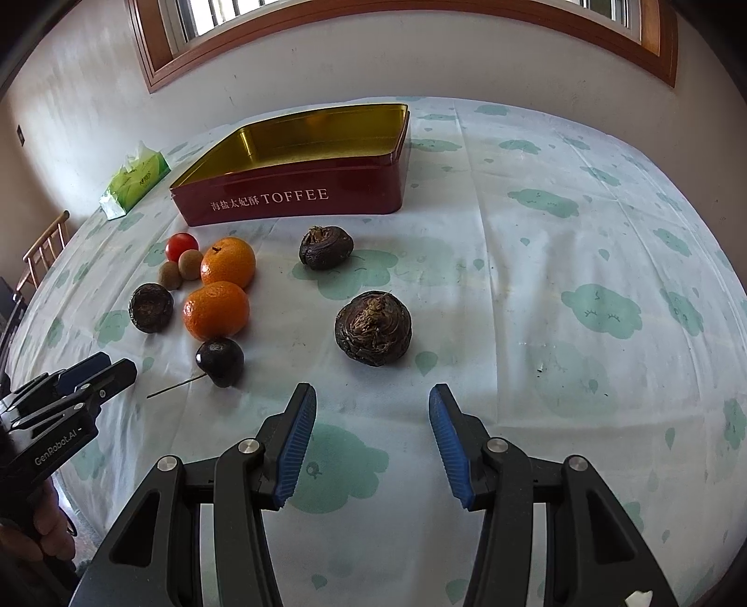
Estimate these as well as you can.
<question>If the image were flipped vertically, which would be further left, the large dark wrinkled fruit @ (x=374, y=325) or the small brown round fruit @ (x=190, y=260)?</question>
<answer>The small brown round fruit</answer>
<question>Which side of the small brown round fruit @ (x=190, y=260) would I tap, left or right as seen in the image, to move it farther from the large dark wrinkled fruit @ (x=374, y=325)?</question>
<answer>Right</answer>
